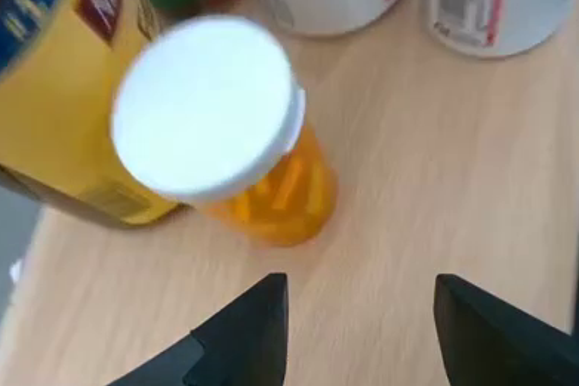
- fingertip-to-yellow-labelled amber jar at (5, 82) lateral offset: Left: 3 inches
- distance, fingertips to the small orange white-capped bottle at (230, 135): 2 inches
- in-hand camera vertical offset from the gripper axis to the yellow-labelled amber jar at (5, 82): Up: 2 inches
